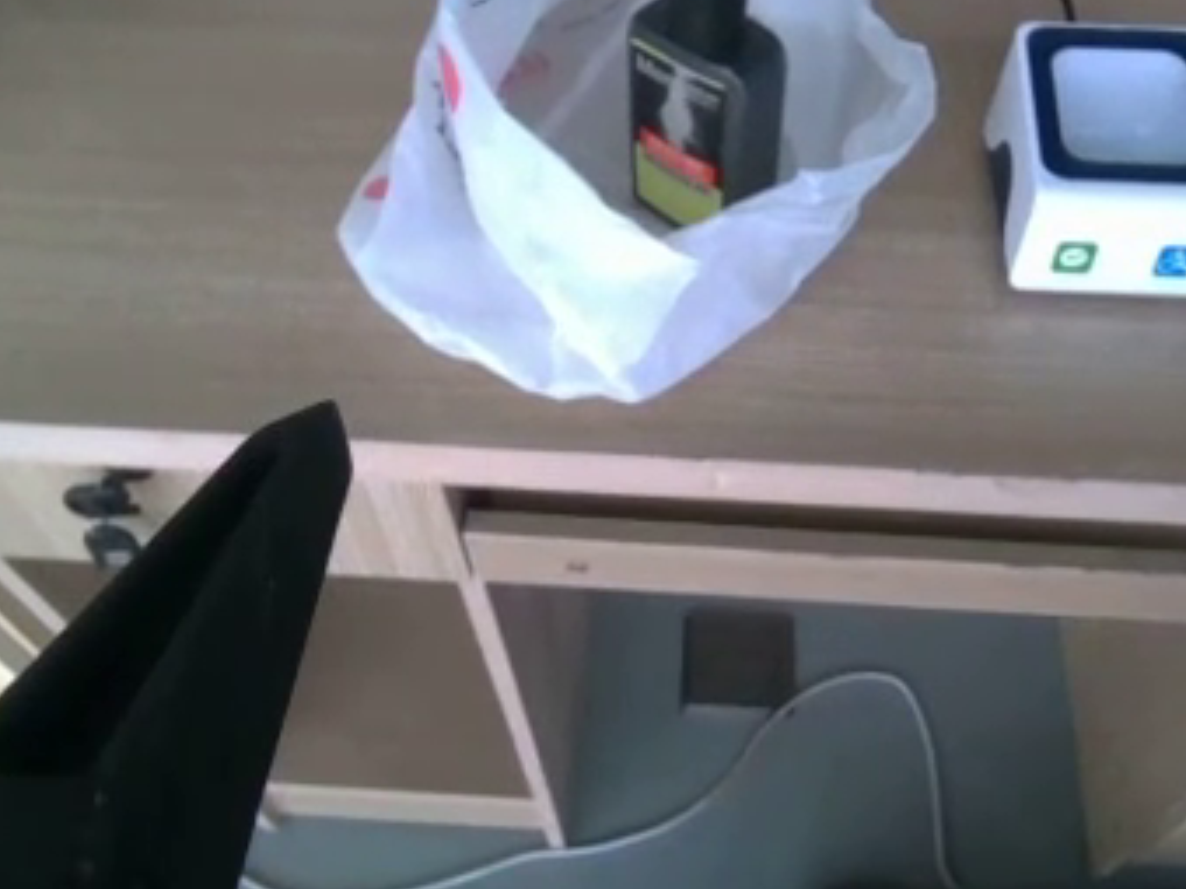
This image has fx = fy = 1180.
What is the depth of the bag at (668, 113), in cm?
43.6
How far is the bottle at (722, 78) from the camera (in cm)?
47.5
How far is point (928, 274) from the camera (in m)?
0.518
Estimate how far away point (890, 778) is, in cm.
109.1
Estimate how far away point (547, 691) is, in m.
0.876
